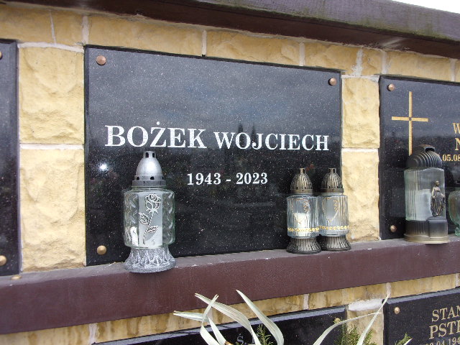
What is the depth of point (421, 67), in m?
1.27
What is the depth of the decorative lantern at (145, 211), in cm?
90.6
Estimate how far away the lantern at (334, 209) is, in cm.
109.8
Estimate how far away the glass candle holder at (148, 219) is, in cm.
90.6
